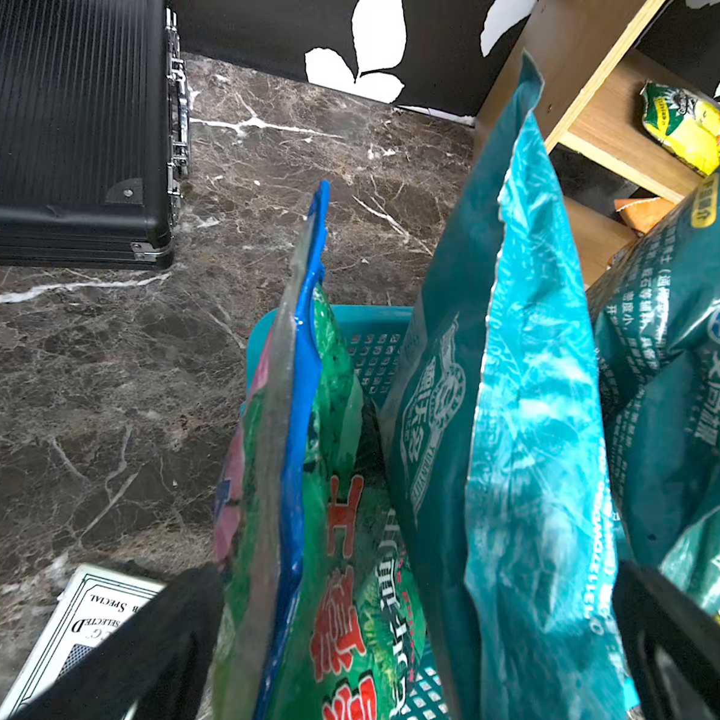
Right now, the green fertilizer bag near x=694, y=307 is 163 mm from the gripper tips.
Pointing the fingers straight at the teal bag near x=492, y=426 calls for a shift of 21 mm right and 18 mm up.
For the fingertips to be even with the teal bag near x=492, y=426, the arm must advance 33 mm.
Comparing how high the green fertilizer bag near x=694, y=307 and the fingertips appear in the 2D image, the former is higher.
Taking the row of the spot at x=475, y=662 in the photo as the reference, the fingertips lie above it.
